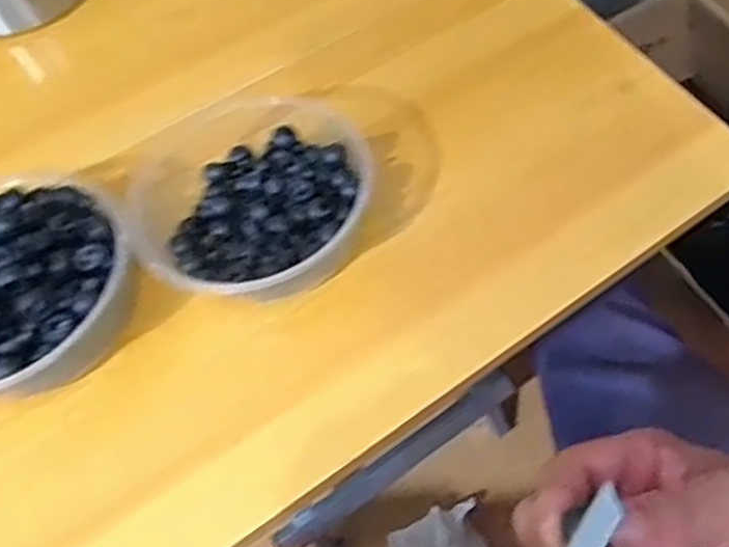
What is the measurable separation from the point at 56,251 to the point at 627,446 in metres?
0.336

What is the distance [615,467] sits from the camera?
30.9 centimetres

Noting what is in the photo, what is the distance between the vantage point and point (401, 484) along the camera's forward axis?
2.963ft

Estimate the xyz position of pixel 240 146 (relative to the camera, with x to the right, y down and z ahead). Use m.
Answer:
(-0.075, -0.084, 0.555)

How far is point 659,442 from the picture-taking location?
0.325 metres

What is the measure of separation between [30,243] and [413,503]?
0.532m

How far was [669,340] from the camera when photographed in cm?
59.8

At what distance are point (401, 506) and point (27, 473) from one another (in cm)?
42.9

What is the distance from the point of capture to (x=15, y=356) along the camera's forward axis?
483 mm

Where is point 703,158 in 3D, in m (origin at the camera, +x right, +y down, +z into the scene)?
(0.231, -0.077, 0.516)

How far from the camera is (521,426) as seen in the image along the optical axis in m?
0.928

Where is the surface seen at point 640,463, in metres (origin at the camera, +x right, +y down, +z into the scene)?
(0.110, 0.076, 0.317)

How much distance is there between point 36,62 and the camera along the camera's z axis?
0.743m

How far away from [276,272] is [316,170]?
7.6 cm

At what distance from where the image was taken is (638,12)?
0.977 metres

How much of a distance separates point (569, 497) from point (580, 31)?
38.4 centimetres

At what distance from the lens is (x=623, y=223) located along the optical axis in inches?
22.00

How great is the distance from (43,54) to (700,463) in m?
0.637
